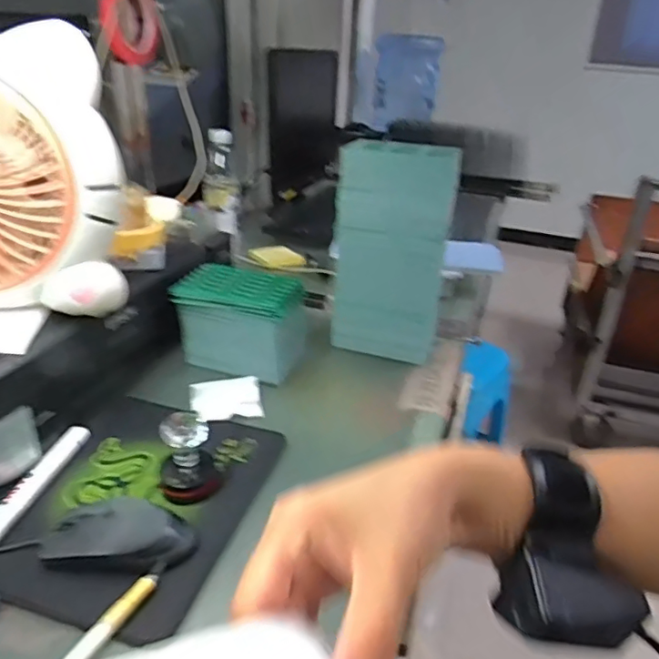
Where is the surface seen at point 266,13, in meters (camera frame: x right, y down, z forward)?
(-0.192, -0.960, 1.665)

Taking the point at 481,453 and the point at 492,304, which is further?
the point at 492,304

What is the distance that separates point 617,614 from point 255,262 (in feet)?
2.89

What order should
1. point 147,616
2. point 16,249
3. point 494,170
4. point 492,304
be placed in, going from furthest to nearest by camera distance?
point 492,304
point 494,170
point 16,249
point 147,616

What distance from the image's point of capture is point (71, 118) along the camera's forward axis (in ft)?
1.54

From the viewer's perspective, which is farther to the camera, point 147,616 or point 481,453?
point 147,616

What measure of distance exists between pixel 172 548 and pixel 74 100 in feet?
1.26

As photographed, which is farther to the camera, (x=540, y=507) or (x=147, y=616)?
(x=147, y=616)

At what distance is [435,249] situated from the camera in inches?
27.36

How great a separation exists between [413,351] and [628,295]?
1.01 metres

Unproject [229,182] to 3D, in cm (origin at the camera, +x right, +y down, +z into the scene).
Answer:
(-18.6, -27.4, 102.4)

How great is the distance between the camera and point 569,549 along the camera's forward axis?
26.1 cm

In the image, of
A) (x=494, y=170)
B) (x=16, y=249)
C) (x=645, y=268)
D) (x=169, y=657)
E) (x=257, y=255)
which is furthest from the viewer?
(x=494, y=170)

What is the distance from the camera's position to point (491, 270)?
0.95m

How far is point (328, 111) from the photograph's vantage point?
151.6 cm

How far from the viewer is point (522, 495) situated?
0.884 ft

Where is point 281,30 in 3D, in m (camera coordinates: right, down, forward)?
(-0.146, -0.914, 1.677)

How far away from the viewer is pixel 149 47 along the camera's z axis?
2.808 feet

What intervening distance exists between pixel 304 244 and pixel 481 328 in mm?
1312

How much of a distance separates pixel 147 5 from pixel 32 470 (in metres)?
0.69

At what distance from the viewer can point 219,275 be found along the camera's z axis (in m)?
0.68

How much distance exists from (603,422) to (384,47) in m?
1.44

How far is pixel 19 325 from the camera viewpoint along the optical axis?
51.7cm
